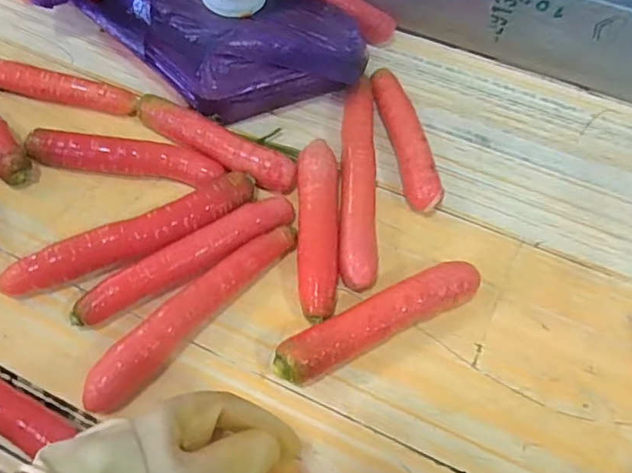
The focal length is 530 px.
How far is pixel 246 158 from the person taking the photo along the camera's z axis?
0.552 m

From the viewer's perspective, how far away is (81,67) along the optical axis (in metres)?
0.629

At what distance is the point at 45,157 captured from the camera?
0.517m

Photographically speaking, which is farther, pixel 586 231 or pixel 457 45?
pixel 457 45

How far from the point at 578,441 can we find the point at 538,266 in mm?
168

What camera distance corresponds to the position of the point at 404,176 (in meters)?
0.600

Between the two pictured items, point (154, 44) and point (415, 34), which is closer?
point (154, 44)

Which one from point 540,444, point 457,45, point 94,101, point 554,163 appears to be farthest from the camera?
point 457,45

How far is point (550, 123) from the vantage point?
2.254ft

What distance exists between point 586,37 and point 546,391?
0.423 meters

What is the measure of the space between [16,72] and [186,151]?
0.787 feet

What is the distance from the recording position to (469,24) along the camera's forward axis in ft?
2.299

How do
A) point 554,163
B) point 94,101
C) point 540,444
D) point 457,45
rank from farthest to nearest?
1. point 457,45
2. point 554,163
3. point 94,101
4. point 540,444

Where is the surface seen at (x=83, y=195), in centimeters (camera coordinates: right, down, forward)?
(-24.1, -4.3, 51.2)

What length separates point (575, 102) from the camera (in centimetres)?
71.5

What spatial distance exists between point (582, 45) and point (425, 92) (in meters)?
0.193

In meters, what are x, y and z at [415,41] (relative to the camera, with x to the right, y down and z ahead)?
(0.128, -0.264, 0.719)

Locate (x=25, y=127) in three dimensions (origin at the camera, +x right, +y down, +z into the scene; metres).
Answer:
(-0.345, -0.130, 0.573)

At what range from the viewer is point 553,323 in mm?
566

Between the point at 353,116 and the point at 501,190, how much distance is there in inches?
7.28

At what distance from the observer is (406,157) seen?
1.944ft

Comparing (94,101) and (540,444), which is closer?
(540,444)

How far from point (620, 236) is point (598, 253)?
3.8 centimetres
